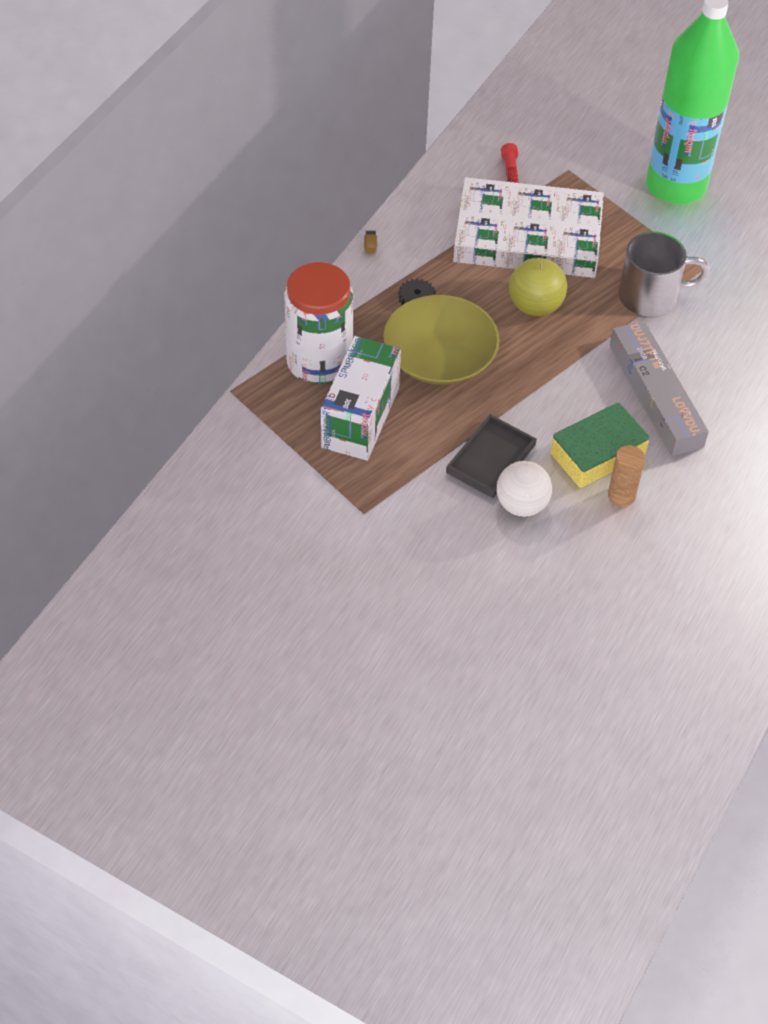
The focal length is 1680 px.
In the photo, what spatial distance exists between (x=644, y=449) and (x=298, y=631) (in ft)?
1.632

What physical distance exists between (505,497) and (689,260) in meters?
0.450

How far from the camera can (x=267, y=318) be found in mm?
3024

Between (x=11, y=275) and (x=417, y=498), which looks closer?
(x=417, y=498)

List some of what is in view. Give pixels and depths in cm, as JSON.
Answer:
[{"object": "tray", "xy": [490, 454], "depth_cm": 209.8}, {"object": "jar", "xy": [318, 321], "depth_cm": 205.8}]

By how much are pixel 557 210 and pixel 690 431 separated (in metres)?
0.410

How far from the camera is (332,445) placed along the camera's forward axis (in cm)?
209.0

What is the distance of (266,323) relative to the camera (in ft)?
9.941

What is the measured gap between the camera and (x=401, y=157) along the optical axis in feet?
10.720

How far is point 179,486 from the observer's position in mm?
2064

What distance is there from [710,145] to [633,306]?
0.260 m

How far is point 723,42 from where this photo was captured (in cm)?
217.1

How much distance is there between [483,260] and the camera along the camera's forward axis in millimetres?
2284

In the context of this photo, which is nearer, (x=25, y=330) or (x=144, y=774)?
(x=144, y=774)

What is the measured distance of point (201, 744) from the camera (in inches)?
73.18

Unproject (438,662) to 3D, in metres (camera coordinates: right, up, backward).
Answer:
(0.062, -0.172, -1.927)

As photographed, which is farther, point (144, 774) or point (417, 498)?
point (417, 498)

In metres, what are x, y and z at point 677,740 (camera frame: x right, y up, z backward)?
(0.327, -0.255, -1.875)
